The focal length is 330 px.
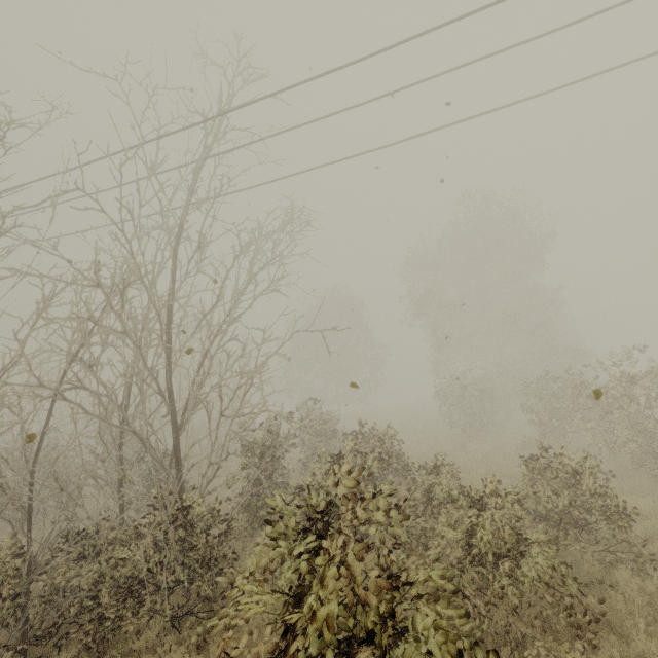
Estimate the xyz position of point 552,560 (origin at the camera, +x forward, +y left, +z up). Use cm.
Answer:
(464, -316, -327)

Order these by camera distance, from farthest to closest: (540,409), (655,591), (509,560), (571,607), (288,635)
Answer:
(540,409) > (655,591) > (509,560) > (571,607) > (288,635)

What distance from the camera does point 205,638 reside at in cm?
579

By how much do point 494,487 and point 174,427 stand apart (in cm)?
661

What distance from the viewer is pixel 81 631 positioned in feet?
18.3

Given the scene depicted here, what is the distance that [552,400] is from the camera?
1491cm

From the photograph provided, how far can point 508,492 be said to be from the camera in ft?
19.0

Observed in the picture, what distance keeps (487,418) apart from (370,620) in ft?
60.5

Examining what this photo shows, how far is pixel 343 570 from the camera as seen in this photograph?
2.80 meters

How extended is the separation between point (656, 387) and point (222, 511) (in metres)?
15.4

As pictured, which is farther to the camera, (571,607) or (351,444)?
(351,444)

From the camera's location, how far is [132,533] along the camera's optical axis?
6.97m

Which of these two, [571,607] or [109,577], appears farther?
[109,577]

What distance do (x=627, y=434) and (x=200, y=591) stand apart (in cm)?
1287

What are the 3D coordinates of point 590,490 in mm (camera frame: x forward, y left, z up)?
(6168, -4905, -3036)

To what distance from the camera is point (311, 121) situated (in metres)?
8.25

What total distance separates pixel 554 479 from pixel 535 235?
2224cm

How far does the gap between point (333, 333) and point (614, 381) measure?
25.3 metres

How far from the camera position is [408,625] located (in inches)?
118

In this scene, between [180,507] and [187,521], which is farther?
[187,521]

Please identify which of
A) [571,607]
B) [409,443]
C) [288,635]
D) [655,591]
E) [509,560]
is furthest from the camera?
[409,443]

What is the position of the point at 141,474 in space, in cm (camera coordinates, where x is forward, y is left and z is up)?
(1155, 659, -511)

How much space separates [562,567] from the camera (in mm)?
4684
